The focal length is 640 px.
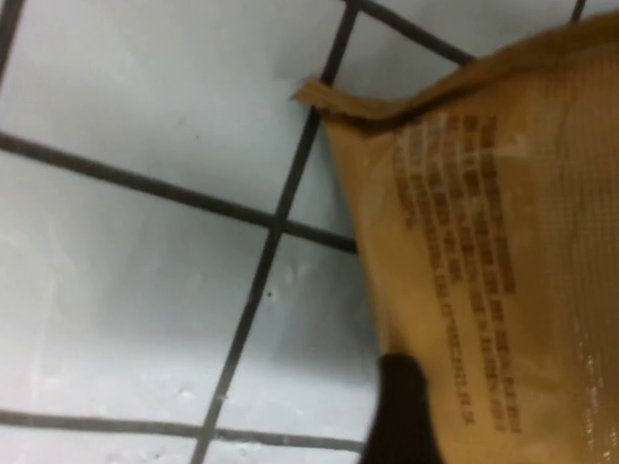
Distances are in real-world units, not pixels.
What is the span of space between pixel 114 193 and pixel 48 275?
0.017 meters

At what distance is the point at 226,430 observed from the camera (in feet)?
0.416

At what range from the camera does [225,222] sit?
11.8 cm

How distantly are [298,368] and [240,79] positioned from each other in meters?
0.059

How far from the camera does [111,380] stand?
0.113 metres

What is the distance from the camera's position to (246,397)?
0.127 m

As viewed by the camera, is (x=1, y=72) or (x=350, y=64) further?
(x=350, y=64)

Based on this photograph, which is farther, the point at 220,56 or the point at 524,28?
the point at 524,28

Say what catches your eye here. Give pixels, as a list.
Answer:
- packet (509, 248)

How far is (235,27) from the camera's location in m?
0.111

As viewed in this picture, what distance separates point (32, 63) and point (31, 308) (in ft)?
0.126

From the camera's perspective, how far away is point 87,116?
0.103 meters

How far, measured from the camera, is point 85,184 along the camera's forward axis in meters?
0.104

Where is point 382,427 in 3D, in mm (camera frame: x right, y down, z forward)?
(10, 26, 85)

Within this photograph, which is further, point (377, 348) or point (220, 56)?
point (377, 348)

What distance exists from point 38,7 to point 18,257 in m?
0.038

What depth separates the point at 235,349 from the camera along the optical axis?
12.4 centimetres

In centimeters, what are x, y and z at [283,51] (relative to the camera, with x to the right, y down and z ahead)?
(-0.5, -3.2, 11.6)
